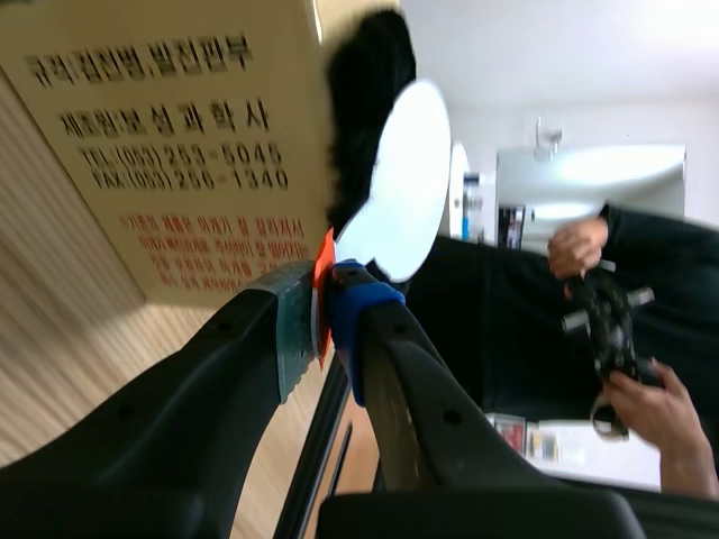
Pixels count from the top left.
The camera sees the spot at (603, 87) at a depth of 186 centimetres.
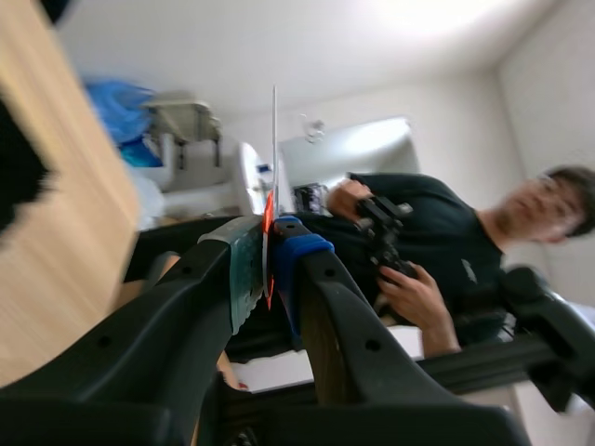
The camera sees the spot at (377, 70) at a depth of 201 centimetres.
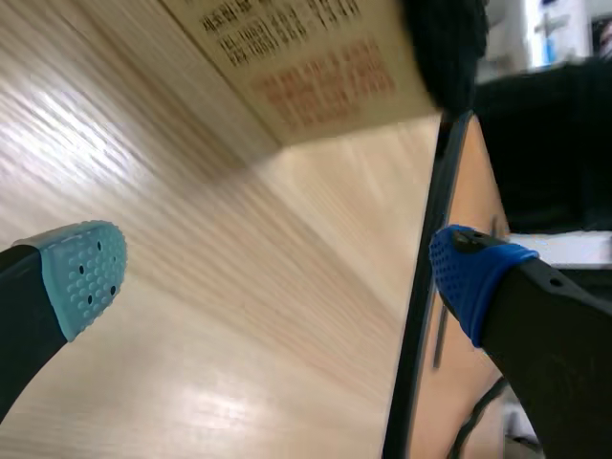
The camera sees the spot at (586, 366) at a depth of 6 centimetres.
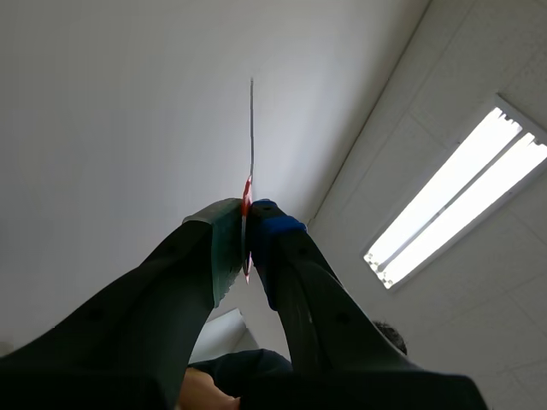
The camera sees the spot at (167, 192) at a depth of 139 centimetres.
